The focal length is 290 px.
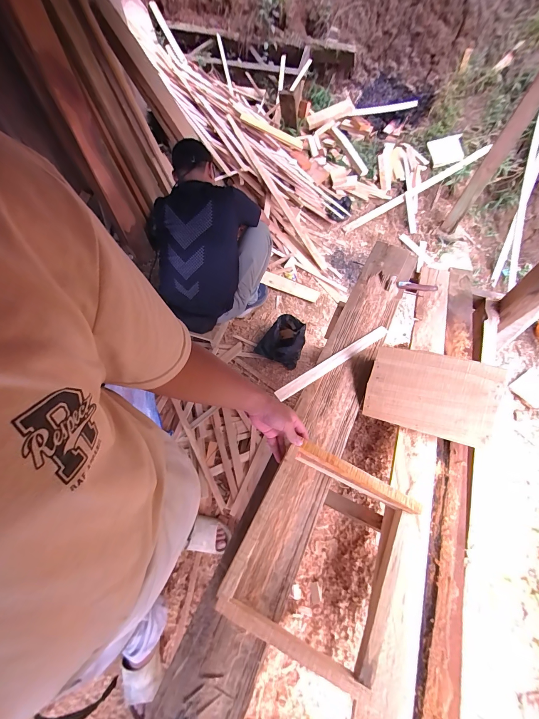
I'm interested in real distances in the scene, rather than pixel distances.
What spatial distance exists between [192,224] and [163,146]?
4.177ft

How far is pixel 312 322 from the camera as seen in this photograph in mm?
1709

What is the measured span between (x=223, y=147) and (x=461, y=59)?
145.9cm

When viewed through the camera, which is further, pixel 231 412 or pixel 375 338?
pixel 231 412

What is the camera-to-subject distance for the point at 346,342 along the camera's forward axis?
86.1 centimetres

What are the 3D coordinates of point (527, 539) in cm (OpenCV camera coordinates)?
(138.9, 96.7, 157.7)

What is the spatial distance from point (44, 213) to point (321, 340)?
1520 mm

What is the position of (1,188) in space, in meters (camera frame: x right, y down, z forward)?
(-0.144, -0.092, 0.157)

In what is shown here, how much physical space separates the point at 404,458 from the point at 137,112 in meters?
2.20

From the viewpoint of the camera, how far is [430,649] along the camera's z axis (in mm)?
551

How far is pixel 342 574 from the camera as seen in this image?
892mm

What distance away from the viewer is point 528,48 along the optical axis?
1.52 m

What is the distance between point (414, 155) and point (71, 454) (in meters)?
2.33

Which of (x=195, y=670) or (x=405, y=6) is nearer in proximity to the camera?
(x=195, y=670)

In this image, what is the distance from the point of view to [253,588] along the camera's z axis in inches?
23.04

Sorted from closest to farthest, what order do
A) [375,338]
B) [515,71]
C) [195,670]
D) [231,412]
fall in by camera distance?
1. [195,670]
2. [375,338]
3. [231,412]
4. [515,71]

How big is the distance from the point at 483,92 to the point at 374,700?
263.5cm

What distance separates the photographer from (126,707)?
92.7 cm

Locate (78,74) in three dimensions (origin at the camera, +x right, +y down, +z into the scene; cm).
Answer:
(-94.1, -140.4, 144.4)

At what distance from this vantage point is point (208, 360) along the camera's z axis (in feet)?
1.65

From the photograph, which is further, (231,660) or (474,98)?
(474,98)

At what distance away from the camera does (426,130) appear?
1.79 metres

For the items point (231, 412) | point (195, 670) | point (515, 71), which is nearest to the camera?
point (195, 670)
